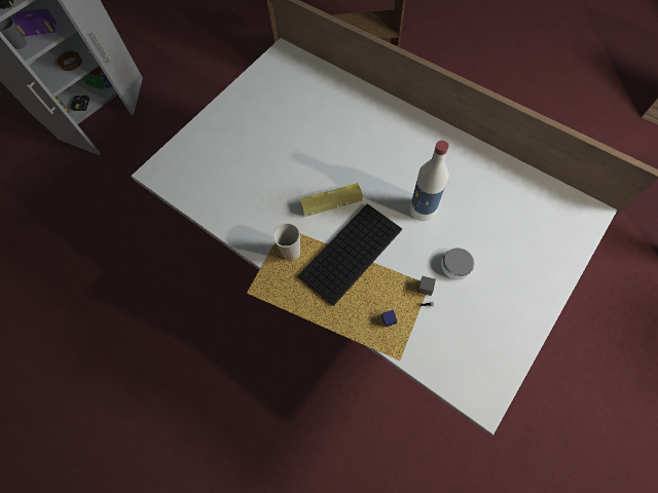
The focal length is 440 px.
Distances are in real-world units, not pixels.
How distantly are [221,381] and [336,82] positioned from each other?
3.964 ft

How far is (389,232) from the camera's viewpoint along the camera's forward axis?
1.261 m

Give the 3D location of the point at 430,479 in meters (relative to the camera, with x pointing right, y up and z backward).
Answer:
(0.360, -0.827, -1.576)

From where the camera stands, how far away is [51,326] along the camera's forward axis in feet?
6.156

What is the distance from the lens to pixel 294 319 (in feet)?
6.052

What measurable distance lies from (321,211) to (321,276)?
0.212 m

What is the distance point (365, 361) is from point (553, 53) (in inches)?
77.50

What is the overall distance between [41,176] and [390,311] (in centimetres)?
198.3

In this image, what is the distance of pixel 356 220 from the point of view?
128.2 cm

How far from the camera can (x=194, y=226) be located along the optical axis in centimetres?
205.4

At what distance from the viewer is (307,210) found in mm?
1283

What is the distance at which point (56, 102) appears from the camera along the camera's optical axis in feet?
6.284

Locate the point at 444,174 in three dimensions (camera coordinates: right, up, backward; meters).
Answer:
(0.289, 0.181, -1.110)

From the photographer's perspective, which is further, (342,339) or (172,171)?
(342,339)

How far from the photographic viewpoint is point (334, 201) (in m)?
1.291

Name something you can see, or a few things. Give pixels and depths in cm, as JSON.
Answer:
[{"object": "cup", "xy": [286, 238], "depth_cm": 123.8}, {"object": "bottle", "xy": [430, 184], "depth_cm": 112.2}, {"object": "box", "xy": [331, 199], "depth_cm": 129.4}, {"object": "can", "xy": [458, 263], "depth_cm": 119.3}]

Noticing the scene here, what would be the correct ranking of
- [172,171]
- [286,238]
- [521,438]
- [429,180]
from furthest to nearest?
[521,438] → [172,171] → [286,238] → [429,180]

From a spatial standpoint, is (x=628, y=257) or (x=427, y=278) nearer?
(x=427, y=278)
